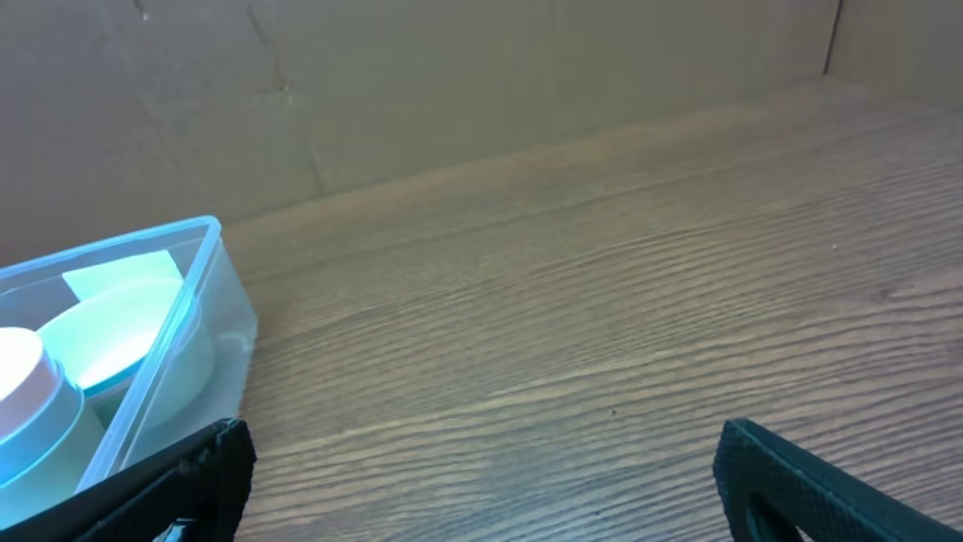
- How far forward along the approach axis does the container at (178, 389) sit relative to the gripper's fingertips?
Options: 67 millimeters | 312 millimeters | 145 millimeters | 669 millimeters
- 145 millimeters
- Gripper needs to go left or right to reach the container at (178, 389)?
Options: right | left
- left
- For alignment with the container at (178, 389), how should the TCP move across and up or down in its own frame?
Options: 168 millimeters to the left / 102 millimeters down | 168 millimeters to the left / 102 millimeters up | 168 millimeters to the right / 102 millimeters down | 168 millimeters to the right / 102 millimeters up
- 168 millimeters to the left / 102 millimeters down
